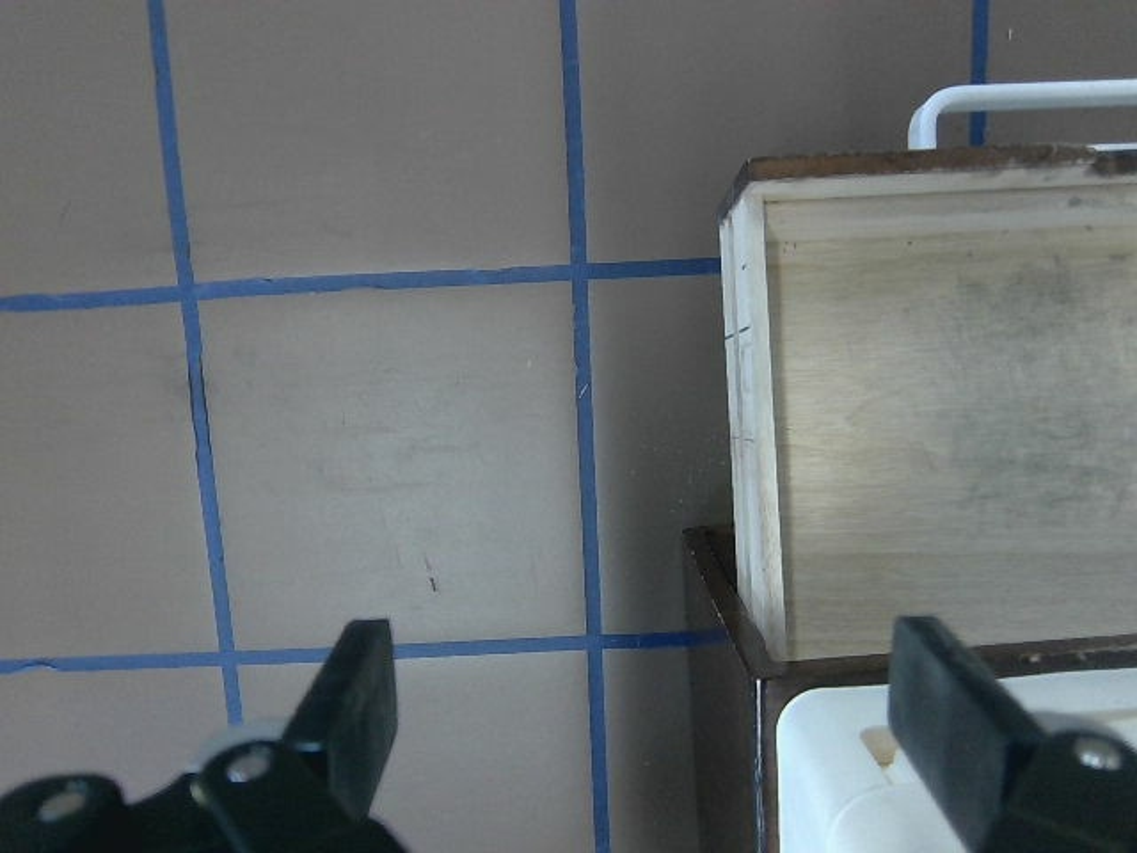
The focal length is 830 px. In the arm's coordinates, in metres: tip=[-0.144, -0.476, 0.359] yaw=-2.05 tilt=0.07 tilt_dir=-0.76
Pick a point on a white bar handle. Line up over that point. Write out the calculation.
White bar handle: at (1079, 93)
Spot straight below the gripper: (603, 406)
Gap right in the image: about 0.206 m
Gap up in the image: about 0.151 m
Image right, in the arm's axes = (cos(yaw), sin(yaw)) = (cos(-2.05), sin(-2.05)) = (-0.461, -0.887)
Image up, in the arm's axes = (-sin(yaw), cos(yaw)) = (0.887, -0.461)
Move = gap right * image right + gap up * image up = 0.206 * (-0.461, -0.887) + 0.151 * (0.887, -0.461) = (0.039, -0.252) m
Target = tip + move = (-0.144, -0.476) + (0.039, -0.252) = (-0.105, -0.728) m
Length of the move = sqrt(0.039^2 + (-0.252)^2) = 0.255 m
Lined up before moving (within 0.02 m)? 0.255 >= 0.02, so no
